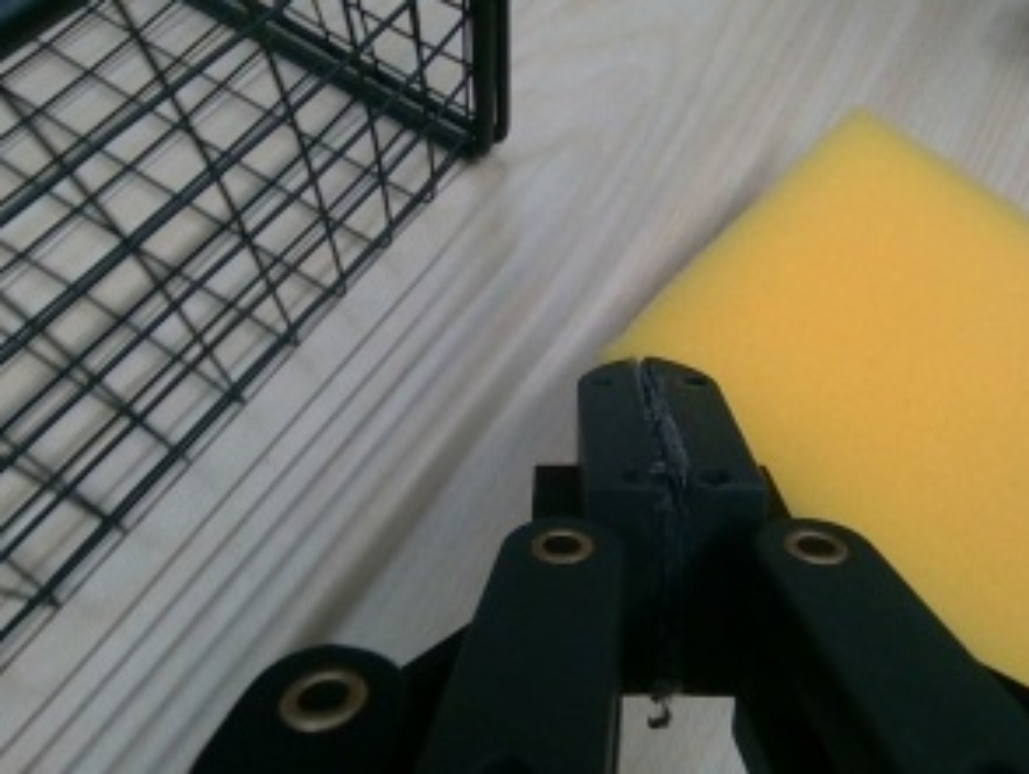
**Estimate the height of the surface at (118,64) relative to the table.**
about 0.0 cm

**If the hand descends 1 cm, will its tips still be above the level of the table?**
yes

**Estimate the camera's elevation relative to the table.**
about 12.5 cm

